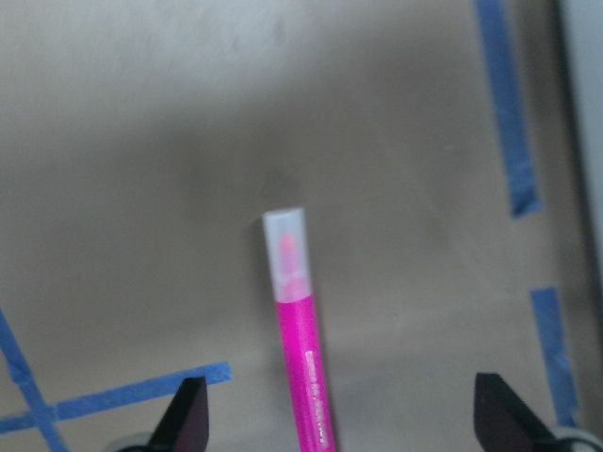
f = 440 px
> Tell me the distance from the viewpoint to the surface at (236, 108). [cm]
20.8 cm
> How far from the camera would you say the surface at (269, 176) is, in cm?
21.5 cm
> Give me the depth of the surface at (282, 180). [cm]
21.5 cm
